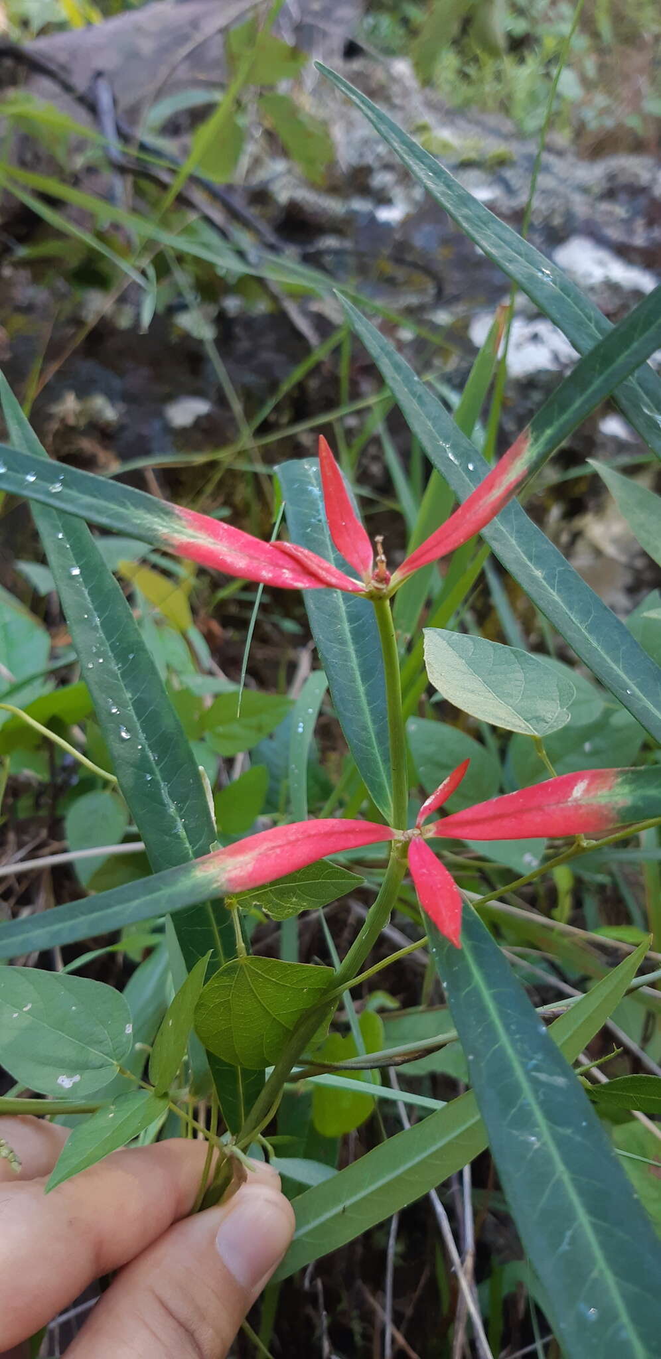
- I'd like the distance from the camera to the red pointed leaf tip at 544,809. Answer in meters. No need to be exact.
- Looks like 0.14m.
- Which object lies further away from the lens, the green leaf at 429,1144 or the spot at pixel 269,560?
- The green leaf at 429,1144 is deeper.
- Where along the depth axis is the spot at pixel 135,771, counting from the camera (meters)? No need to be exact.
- 0.19m.
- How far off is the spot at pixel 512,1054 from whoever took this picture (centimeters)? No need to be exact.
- Roughly 14cm from the viewpoint.
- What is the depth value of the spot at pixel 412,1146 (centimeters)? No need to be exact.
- Approximately 19cm.
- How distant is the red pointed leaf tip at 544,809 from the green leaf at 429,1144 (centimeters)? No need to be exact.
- I'd say 9cm.
